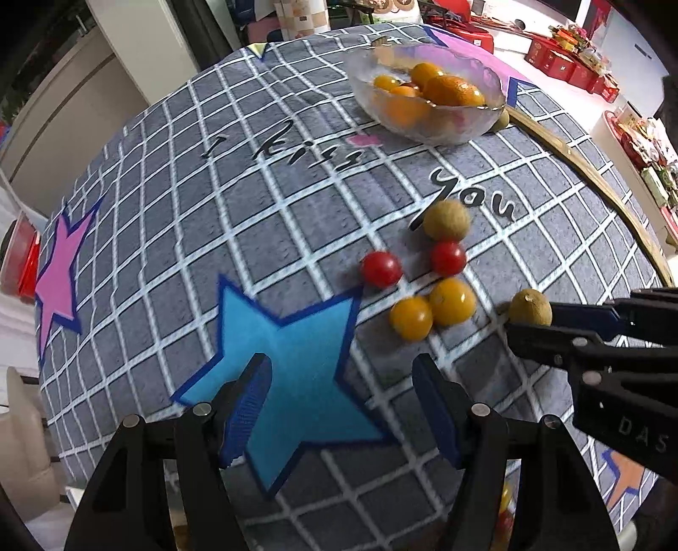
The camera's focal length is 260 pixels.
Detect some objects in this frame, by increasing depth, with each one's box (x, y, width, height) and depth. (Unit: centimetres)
- yellow cherry tomato: [429, 278, 47, 48]; 11.8 cm
- yellow cherry tomato: [389, 296, 44, 45]; 11.9 cm
- orange tangerine: [423, 75, 62, 31]; 12.7 cm
- red cherry tomato: [431, 241, 36, 36]; 12.7 cm
- red cherry tomato: [361, 251, 42, 38]; 12.9 cm
- orange tangerine: [381, 94, 51, 34]; 13.3 cm
- clear glass bowl: [343, 43, 163, 102]; 13.5 cm
- orange tangerine: [390, 86, 30, 11]; 14.2 cm
- yellow cherry tomato: [373, 74, 28, 18]; 16.7 cm

